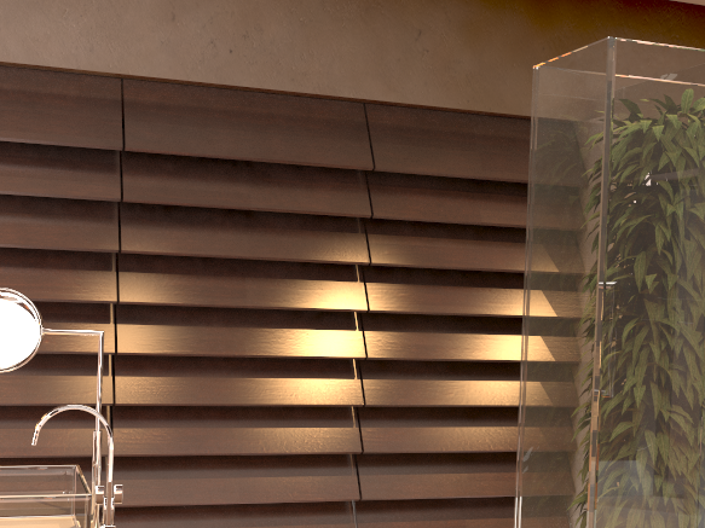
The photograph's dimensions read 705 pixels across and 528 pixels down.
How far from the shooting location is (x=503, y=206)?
4527mm

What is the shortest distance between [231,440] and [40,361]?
0.77 m

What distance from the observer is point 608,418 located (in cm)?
239

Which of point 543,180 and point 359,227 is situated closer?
point 543,180

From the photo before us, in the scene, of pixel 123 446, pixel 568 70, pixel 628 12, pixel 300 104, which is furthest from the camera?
pixel 628 12

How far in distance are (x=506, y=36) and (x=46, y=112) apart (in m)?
1.92

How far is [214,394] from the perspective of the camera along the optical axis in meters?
4.10

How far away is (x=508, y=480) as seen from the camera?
451 cm

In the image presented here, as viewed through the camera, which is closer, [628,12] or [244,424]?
[244,424]

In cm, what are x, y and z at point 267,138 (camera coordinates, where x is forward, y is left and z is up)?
(421, 33, 49)

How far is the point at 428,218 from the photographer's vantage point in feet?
14.3

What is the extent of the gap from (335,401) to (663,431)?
77.6 inches

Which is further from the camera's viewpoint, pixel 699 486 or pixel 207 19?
pixel 207 19

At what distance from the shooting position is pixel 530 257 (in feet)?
8.83

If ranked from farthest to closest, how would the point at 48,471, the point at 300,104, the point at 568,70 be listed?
1. the point at 300,104
2. the point at 568,70
3. the point at 48,471

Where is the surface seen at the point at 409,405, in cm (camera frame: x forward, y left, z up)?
(434, -23, -58)

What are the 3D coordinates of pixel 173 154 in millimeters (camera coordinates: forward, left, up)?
(4057, 672, 412)

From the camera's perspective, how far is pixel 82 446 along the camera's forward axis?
3939mm

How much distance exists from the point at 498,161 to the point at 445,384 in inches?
38.0

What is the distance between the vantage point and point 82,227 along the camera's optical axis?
13.0 ft

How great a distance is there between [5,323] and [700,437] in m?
1.59

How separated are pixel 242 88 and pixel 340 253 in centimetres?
75

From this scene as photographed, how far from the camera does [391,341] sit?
435 centimetres
